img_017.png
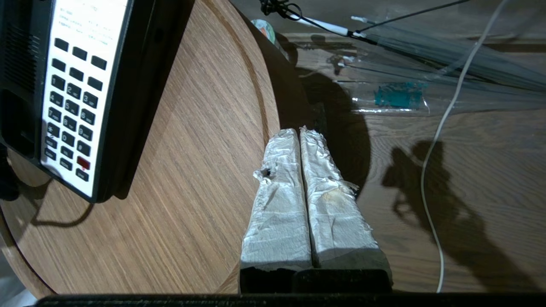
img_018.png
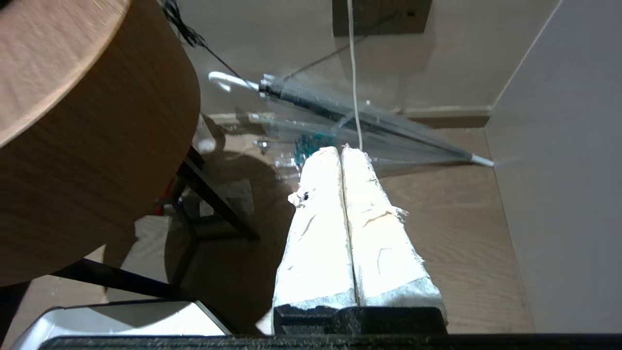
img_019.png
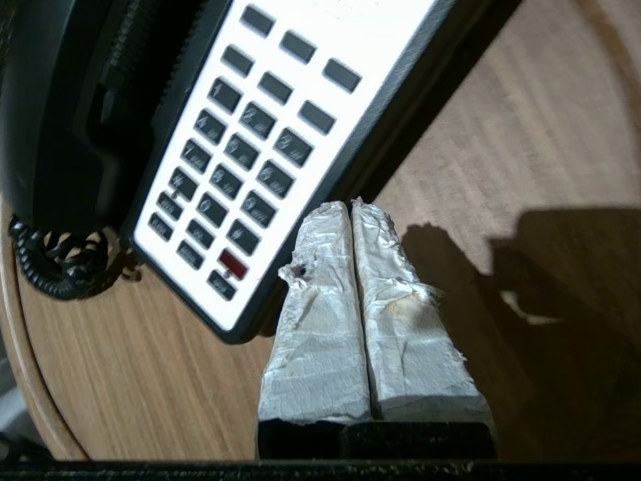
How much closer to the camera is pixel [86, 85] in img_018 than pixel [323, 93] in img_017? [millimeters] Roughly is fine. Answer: 572 mm.
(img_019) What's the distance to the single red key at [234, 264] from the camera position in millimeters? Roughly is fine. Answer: Around 188 mm.
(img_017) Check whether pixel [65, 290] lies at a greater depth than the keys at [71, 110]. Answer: Yep.
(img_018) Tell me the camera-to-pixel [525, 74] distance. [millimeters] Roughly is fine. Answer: Around 645 mm.
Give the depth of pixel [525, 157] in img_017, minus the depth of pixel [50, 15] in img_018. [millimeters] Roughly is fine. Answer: 379 mm.
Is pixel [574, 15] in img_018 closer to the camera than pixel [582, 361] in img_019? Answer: Nope.
